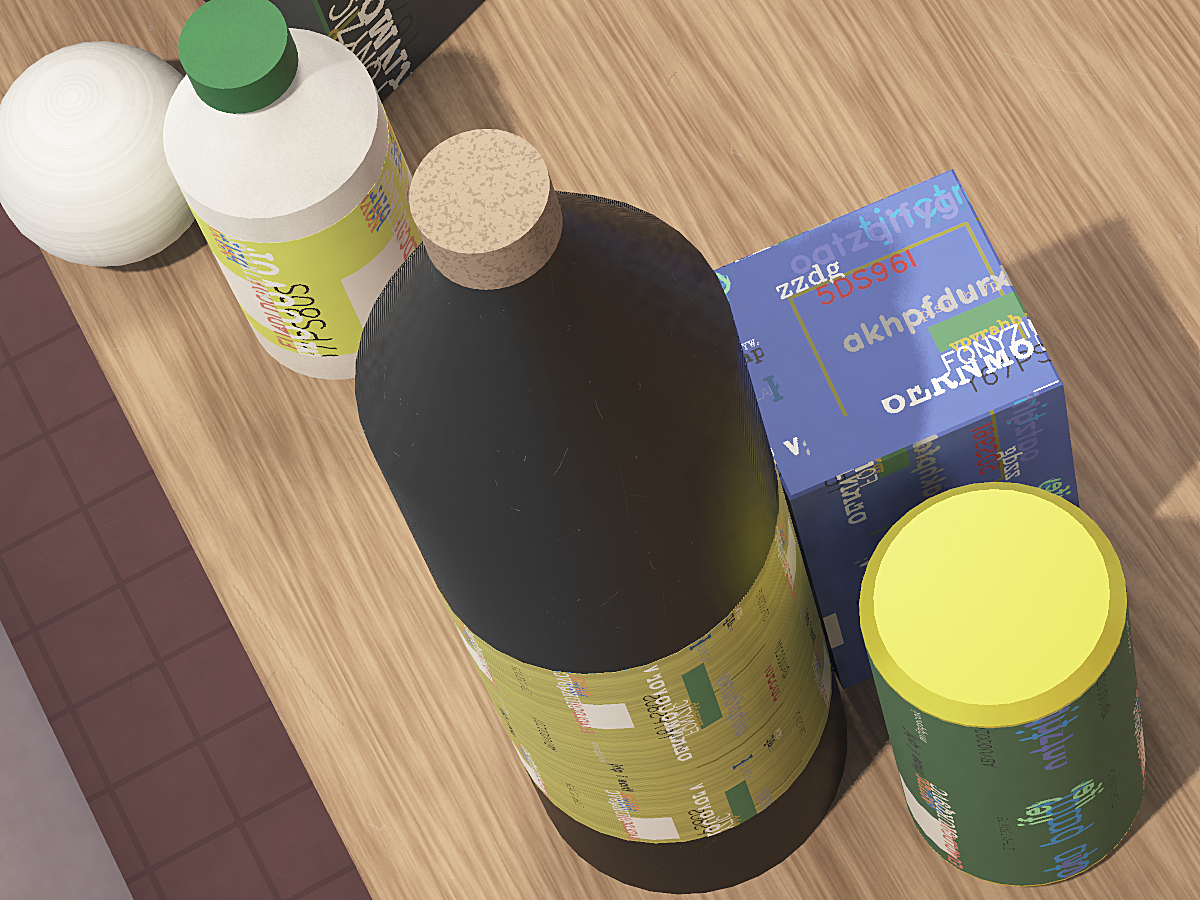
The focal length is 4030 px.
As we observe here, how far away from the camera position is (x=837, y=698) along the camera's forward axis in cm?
109.1

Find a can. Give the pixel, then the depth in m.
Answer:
(1007, 681), 0.980 m

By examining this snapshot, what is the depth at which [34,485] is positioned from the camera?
6.730ft

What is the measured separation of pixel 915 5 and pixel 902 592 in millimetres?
276

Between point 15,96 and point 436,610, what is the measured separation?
19.6 cm

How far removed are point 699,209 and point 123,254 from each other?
0.170 meters

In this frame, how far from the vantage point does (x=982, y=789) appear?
40.11 inches

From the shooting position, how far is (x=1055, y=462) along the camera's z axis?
1.047 m

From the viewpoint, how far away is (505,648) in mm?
964

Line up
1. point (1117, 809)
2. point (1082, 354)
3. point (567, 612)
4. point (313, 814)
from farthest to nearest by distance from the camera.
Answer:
point (313, 814)
point (1082, 354)
point (1117, 809)
point (567, 612)

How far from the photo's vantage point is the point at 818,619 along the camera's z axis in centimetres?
105.7

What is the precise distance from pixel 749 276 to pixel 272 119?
143 millimetres

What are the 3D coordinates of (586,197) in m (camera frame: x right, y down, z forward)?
(-0.003, -0.057, 0.902)

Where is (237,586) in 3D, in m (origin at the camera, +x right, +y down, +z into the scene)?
(-0.105, 0.039, 1.163)

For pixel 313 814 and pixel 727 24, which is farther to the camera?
pixel 313 814

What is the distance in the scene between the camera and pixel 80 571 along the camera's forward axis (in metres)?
2.025

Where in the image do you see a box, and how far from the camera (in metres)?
(891, 382), 1.018 metres

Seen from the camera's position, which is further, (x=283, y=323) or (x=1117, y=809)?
(x=283, y=323)

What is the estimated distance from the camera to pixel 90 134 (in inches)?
45.80
